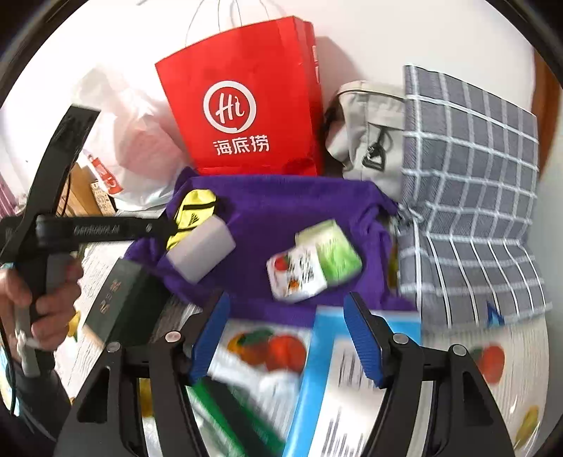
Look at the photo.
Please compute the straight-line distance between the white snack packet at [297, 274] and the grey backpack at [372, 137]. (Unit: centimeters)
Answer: approx 20.9 cm
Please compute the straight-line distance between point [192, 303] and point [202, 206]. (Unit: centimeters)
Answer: approx 15.8 cm
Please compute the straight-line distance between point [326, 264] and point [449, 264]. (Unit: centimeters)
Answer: approx 15.3 cm
